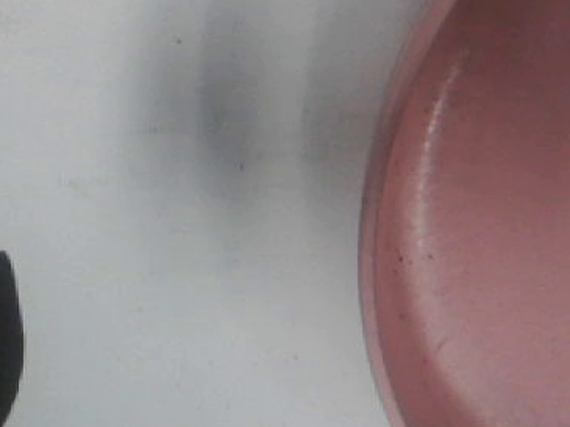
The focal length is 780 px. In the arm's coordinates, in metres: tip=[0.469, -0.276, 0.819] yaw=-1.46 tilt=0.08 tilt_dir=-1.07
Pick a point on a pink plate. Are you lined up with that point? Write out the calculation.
Pink plate: pixel (525, 229)
Spot straight below the gripper: (294, 137)
Offset right in the image ≈ 0.054 m
Offset up in the image ≈ -0.020 m
Image right, in the arm's axes = (cos(yaw), sin(yaw)) = (cos(-1.46), sin(-1.46)) = (0.111, -0.994)
Image up, in the arm's axes = (-sin(yaw), cos(yaw)) = (0.994, 0.111)
Move = offset right × image right + offset up × image up = 0.054 × (0.111, -0.994) + (-0.020) × (0.994, 0.111) = (-0.014, -0.056) m
New position = tip + move = (0.469, -0.276) + (-0.014, -0.056) = (0.455, -0.332) m
Length of the move = √((-0.014)² + (-0.056)²) = 0.058 m
Lined up (within 0.02 m)? 0.058 ≥ 0.02, so no
